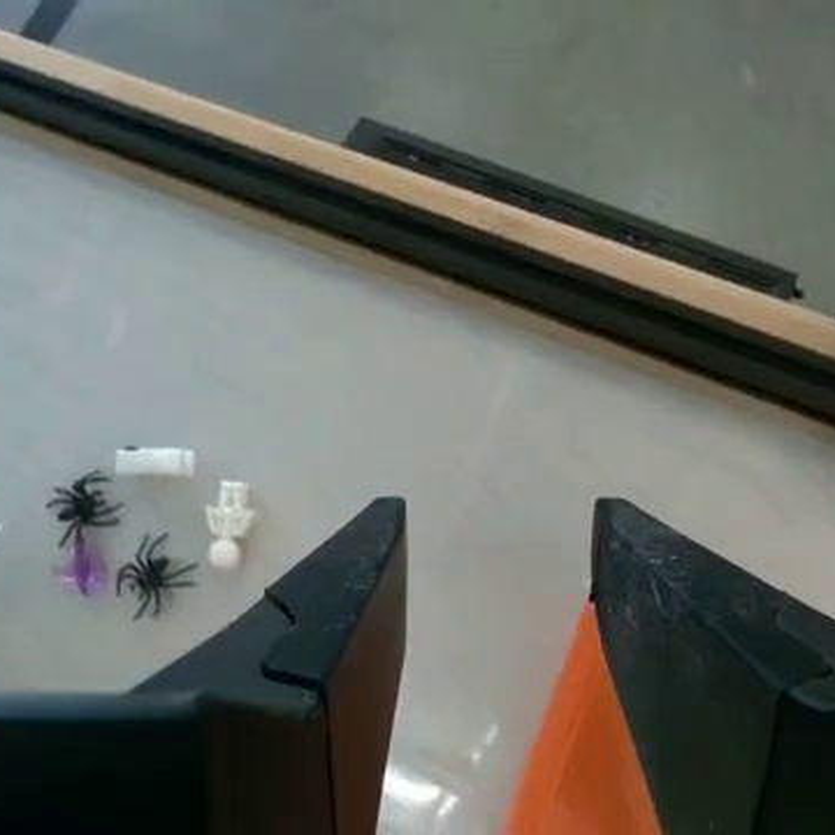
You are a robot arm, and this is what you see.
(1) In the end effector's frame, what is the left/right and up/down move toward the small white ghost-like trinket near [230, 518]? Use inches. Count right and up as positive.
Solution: -3.9, -3.6
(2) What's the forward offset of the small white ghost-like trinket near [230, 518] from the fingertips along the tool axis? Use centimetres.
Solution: 17.7
